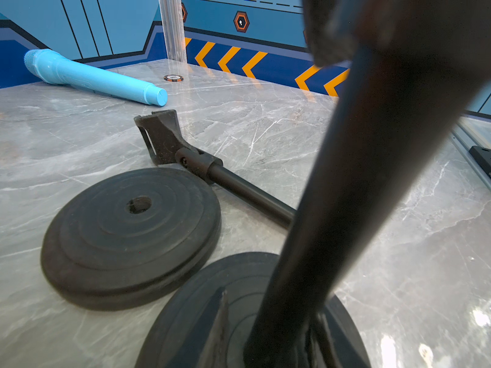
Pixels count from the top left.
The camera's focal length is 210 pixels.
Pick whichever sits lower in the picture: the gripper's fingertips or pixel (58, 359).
pixel (58, 359)
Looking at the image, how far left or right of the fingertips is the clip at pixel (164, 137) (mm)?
98 mm left
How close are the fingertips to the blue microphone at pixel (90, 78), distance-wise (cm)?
41.6 cm
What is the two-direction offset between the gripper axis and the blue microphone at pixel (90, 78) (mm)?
280 mm left; 75 mm up
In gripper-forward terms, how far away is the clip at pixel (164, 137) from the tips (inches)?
5.2 in
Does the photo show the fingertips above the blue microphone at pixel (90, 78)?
no
